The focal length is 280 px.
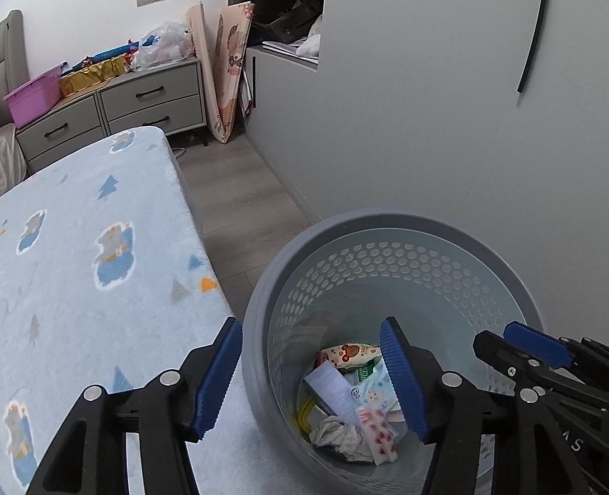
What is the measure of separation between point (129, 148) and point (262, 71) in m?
0.75

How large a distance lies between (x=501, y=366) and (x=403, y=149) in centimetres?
43.0

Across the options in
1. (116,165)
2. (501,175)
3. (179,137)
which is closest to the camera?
(501,175)

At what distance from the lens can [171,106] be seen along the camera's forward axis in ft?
3.36

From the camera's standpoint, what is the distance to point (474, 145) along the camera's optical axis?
0.32 meters

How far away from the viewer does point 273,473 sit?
0.423 feet

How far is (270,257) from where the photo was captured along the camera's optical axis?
845mm

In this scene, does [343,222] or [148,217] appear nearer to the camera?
[343,222]

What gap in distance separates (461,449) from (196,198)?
43.31 inches

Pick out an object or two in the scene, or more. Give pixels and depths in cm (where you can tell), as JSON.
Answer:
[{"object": "grey perforated trash basket", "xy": [264, 296], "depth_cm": 18.7}, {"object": "grey wardrobe wall", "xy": [445, 110], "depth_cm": 34.5}, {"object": "drawer chest", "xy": [129, 106], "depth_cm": 90.8}, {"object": "light blue patterned blanket", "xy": [61, 268]}]

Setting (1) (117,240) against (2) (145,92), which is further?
(2) (145,92)

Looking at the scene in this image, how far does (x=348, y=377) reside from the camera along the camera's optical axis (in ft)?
1.15

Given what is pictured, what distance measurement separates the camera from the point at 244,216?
95.8 cm

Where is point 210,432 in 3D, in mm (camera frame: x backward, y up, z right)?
(-144, -119, -62)

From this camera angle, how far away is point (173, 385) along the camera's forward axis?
0.07 metres

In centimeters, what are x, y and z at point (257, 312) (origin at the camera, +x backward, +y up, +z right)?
(-17.8, -4.2, -3.1)

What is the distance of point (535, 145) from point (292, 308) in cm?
34.3

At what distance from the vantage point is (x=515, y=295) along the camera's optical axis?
20.9cm
